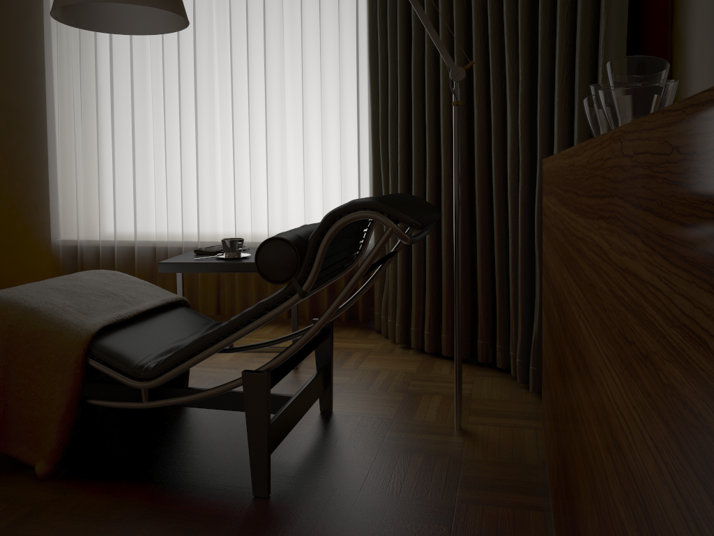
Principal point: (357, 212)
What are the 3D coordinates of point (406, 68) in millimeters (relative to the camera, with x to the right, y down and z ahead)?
(240, -702, 3012)

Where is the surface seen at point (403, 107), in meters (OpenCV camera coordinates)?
(0.23, -0.52, 3.02)

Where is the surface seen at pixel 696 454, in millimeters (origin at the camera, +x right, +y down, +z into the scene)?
(181, 129, 329)

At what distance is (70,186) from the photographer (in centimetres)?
390

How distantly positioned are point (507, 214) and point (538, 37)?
73 centimetres

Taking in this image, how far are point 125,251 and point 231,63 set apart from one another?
1.34 meters

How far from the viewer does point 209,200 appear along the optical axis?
3.66 metres

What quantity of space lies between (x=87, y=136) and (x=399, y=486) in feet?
9.98

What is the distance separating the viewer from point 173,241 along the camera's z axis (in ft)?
12.2

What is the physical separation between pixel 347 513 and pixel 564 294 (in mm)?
875

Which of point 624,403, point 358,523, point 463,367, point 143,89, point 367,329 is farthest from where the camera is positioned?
point 143,89

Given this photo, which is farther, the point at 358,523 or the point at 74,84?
the point at 74,84

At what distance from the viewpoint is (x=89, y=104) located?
12.6ft

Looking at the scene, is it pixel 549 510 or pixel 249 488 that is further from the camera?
pixel 249 488

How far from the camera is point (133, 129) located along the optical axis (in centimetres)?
374

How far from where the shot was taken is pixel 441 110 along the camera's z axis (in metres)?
2.81

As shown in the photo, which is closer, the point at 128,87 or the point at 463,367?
the point at 463,367

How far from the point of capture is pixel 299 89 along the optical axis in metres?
3.51

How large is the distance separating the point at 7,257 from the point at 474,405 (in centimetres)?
337

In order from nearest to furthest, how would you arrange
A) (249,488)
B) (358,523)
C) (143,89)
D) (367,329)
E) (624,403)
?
(624,403) < (358,523) < (249,488) < (367,329) < (143,89)

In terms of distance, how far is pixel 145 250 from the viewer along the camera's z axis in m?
3.77

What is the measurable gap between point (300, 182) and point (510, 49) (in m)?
1.51

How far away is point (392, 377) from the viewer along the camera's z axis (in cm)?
263
